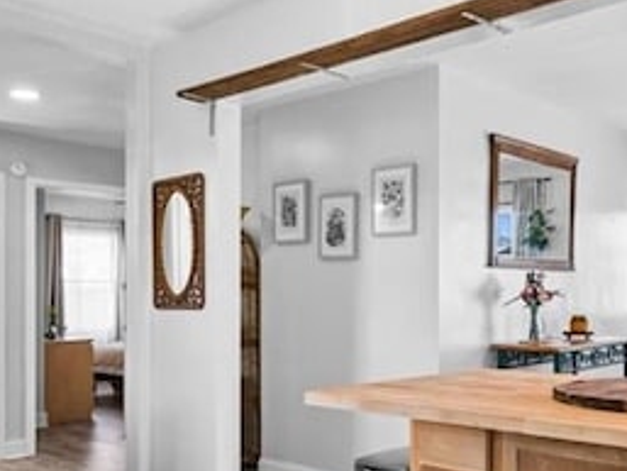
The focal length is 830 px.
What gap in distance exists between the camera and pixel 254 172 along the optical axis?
5.76m

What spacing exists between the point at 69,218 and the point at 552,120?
20.4ft

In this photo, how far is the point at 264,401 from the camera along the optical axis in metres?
5.46

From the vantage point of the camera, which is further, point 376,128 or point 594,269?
point 594,269

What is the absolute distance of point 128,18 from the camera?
3921 mm

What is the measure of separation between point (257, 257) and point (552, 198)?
2.04m

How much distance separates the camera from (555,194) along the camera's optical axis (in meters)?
5.61

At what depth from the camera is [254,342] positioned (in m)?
5.39

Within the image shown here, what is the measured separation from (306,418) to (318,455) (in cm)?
25

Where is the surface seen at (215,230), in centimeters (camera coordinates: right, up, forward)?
(-44, 1, 385)

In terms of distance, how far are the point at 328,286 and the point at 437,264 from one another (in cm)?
84

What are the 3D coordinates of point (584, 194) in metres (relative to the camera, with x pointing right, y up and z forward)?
(1.98, 0.30, 5.97)

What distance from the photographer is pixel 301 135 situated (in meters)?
5.45

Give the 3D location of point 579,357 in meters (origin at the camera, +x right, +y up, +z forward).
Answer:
(1.59, -0.73, 4.77)

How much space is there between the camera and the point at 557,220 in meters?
5.61

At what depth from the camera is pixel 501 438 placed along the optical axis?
7.36 ft

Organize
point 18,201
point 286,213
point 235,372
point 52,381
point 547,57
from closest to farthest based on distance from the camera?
point 235,372, point 547,57, point 286,213, point 18,201, point 52,381

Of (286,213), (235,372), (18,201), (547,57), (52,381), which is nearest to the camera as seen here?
(235,372)

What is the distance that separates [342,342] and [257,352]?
2.32 ft

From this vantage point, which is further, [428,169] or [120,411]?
[120,411]

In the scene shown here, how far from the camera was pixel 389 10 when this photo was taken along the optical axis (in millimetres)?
3043

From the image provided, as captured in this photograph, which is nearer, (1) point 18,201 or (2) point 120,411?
(1) point 18,201

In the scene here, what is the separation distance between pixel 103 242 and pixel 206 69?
6.82 m
